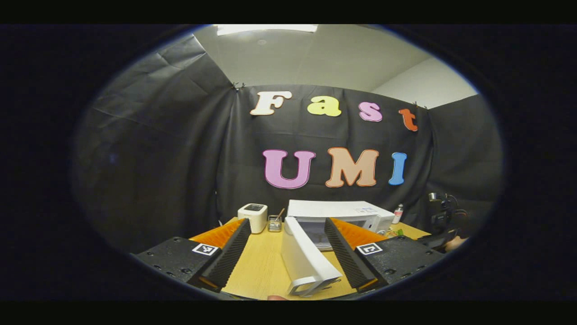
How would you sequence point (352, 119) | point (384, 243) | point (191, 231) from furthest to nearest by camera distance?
point (352, 119) → point (191, 231) → point (384, 243)

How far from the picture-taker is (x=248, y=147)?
0.85 metres

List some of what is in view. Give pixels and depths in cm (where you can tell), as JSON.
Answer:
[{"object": "toaster", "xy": [253, 216], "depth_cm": 61.8}, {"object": "small jar", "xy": [273, 222]}]

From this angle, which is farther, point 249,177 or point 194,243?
point 249,177

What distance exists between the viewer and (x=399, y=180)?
71.3 cm

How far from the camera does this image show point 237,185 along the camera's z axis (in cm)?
85.7

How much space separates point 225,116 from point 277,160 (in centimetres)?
49.2

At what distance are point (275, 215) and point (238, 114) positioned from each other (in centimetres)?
77.5

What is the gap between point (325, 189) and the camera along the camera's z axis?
2.698 ft

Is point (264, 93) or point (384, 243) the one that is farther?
point (264, 93)

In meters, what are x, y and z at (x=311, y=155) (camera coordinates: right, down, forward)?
(0.130, -0.078, 0.826)

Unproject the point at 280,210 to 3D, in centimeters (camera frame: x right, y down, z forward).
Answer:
(-5.3, 30.0, 84.0)

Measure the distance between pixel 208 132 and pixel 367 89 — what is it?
1401 millimetres

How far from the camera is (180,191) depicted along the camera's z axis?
1.874 feet

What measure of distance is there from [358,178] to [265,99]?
82.7 cm

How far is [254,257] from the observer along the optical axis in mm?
430

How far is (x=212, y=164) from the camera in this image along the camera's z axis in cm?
80.8

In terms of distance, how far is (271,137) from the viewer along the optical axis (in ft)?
2.77
